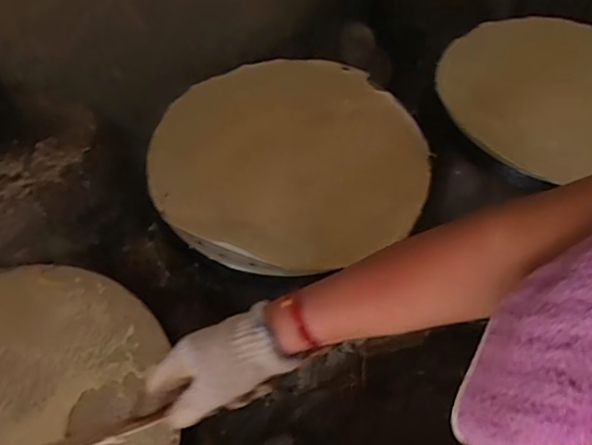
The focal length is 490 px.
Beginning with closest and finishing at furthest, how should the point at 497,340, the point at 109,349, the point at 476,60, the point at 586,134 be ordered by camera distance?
the point at 497,340
the point at 109,349
the point at 586,134
the point at 476,60

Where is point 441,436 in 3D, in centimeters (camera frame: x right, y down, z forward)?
(38.9, 57.2, 132.3)

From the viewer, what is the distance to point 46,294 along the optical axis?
1.876 feet

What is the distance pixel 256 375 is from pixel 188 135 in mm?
401

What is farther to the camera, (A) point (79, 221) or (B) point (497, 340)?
(A) point (79, 221)

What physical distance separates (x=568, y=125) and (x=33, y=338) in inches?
30.18

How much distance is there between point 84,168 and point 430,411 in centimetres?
107.8

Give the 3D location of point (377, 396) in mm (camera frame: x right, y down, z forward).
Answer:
(227, 485, 1374)

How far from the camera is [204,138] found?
68.9cm

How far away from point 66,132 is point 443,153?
65.0cm

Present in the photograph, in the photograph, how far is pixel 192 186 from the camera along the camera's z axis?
0.65m

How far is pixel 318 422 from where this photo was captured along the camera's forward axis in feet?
4.35

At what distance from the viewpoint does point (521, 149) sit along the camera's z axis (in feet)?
2.42

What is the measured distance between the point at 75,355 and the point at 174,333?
0.60 metres

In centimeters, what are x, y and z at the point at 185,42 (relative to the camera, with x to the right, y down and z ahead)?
(-30.6, -49.8, 136.5)

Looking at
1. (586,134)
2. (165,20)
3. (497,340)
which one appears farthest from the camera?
(165,20)

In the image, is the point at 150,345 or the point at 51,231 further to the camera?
the point at 51,231

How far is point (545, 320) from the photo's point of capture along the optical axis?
256 mm

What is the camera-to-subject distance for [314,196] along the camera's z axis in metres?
0.64

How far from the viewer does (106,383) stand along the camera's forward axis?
0.51 meters

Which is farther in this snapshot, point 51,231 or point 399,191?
point 51,231

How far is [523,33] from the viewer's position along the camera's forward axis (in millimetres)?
865

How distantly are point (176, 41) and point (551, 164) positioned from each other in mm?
1029
